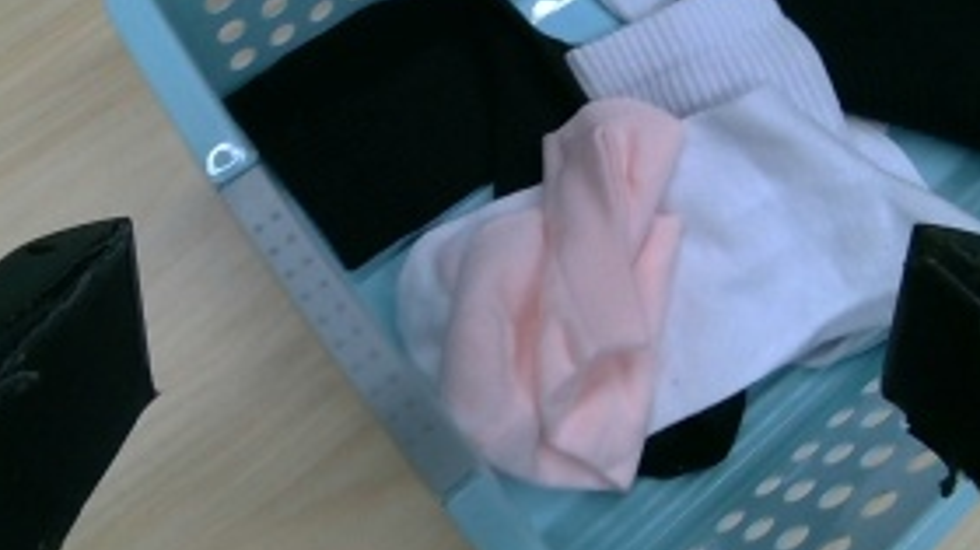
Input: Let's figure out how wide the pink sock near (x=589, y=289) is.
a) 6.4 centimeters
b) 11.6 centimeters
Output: a
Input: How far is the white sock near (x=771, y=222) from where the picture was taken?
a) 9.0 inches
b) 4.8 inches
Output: a
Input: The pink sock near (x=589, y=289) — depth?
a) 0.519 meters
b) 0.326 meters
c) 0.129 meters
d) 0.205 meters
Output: d
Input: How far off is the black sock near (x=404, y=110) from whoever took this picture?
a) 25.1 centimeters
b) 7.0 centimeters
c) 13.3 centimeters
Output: a
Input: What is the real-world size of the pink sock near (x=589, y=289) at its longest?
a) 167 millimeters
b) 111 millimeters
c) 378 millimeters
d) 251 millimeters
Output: b
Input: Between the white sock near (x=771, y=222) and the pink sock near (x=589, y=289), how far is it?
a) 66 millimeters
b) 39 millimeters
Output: a
